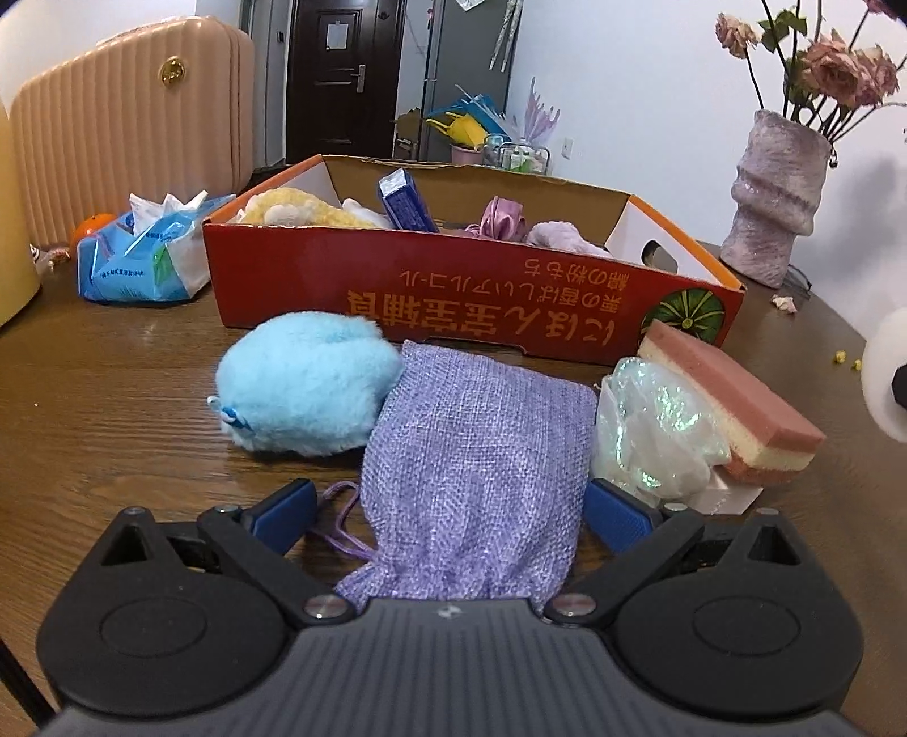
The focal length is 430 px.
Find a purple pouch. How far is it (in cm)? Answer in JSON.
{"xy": [476, 470], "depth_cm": 13.5}
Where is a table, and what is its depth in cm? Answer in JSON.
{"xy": [113, 397], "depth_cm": 17.9}
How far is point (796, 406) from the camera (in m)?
0.245
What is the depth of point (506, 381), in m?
0.169
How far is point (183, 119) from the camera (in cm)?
27.8
